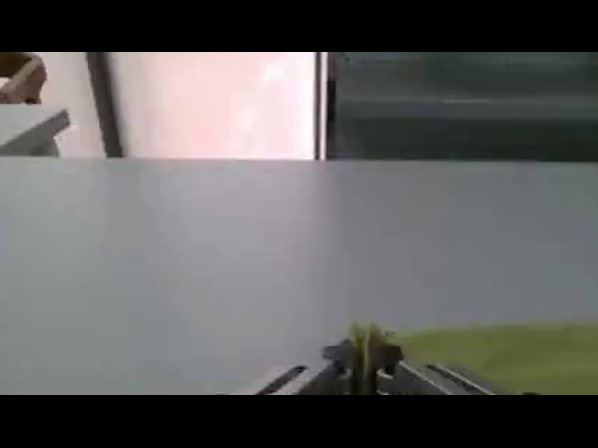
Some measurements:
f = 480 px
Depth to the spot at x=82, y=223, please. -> Approx. 34.9 cm.
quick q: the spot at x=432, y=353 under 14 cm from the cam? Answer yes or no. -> No.
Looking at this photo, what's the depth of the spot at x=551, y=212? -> Approx. 36.1 cm.
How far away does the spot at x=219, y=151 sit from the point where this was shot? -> Approx. 165.4 cm.
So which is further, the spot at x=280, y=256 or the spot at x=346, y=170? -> The spot at x=346, y=170.
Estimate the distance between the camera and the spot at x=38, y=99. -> Approx. 125.9 cm.
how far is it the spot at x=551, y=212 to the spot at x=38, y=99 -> Approx. 127.9 cm.
